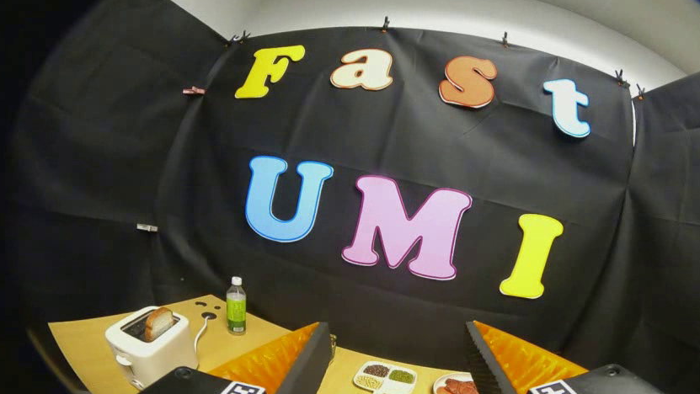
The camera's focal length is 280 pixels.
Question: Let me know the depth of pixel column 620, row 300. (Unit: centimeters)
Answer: 51.9 centimeters

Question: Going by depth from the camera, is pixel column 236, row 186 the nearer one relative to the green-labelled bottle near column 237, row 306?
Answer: No

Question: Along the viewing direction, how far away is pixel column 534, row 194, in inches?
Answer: 27.3 inches

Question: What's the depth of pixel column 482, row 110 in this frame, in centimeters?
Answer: 77.5 centimeters

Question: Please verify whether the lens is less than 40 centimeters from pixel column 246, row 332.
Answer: No

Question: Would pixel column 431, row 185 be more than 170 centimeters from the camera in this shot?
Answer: No

